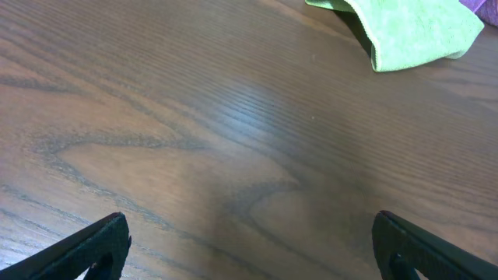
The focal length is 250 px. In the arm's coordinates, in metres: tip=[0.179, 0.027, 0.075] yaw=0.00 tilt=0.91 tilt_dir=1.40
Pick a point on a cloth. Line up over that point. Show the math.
Cloth: at (421, 31)
Spot straight below the gripper: (219, 245)
Error right in the image ≈ 0.201 m
Error up in the image ≈ 0.215 m
Image right, in the arm's axes = (cos(yaw), sin(yaw)) = (cos(0.00), sin(0.00)) = (1.000, 0.000)
Image up, in the arm's axes = (-sin(yaw), cos(yaw)) = (0.000, 1.000)
Move = error right * image right + error up * image up = 0.201 * (1.000, 0.000) + 0.215 * (0.000, 1.000) = (0.201, 0.215) m
Goal = tip + move = (0.179, 0.027) + (0.201, 0.215) = (0.380, 0.242) m
Distance to move = sqrt(0.201^2 + 0.215^2) = 0.294 m
Already lined up (within 0.02 m)? 0.294 >= 0.02, so no
